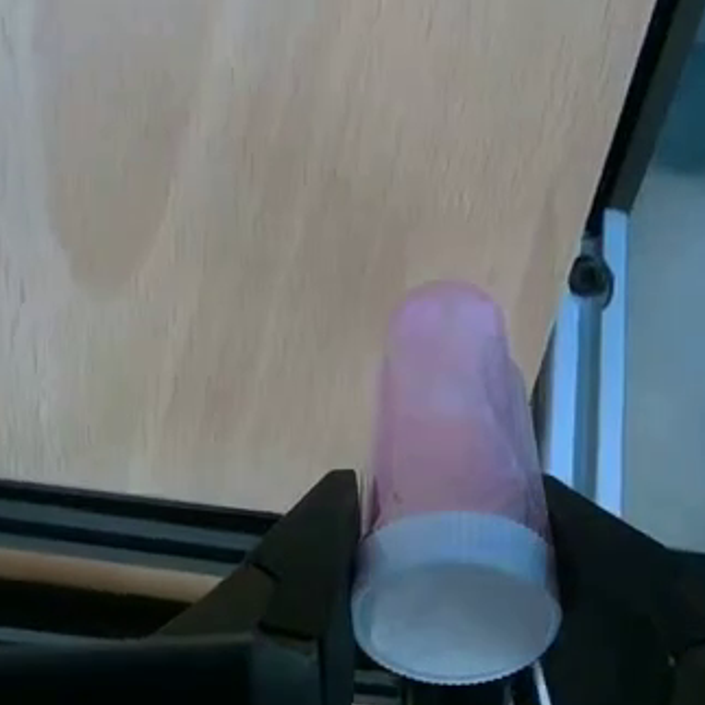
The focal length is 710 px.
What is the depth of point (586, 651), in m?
0.07
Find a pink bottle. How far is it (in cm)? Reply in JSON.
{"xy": [455, 610], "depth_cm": 8.1}
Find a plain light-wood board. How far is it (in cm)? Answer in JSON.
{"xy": [68, 212], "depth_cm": 13.6}
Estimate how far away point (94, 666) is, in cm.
3.6
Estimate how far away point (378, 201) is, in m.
0.14
